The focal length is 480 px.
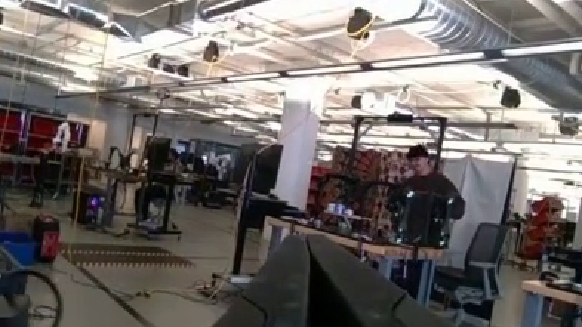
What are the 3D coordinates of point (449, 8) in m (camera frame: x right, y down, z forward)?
(1.230, -1.214, 3.885)

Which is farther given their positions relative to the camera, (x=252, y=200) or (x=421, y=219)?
(x=252, y=200)

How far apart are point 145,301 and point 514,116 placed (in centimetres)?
427.8

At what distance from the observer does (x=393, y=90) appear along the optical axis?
18.186ft

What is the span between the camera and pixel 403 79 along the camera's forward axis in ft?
17.89

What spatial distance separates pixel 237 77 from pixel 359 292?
5620mm

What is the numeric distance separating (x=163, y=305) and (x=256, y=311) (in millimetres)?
4002

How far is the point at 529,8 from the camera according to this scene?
166.62 inches

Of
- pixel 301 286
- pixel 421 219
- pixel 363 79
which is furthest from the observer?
pixel 363 79

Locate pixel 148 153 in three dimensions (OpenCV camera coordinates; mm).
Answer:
(-1674, -121, 5514)

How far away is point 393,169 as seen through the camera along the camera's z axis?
13.473ft

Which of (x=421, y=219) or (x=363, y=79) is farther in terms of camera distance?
(x=363, y=79)

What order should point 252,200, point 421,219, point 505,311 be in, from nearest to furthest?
1. point 421,219
2. point 252,200
3. point 505,311

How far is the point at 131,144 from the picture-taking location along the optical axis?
5.54 metres

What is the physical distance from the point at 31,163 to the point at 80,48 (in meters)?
1.39

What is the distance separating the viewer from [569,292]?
2643 mm

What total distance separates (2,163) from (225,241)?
263.3cm

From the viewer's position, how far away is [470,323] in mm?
4445

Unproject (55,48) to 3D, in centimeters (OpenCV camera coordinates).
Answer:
(-260.3, -127.7, 512.0)

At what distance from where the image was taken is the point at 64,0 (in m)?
4.74

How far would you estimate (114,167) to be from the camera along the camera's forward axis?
5.47 meters

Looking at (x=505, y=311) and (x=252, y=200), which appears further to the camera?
(x=505, y=311)

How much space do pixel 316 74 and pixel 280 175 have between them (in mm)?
1417
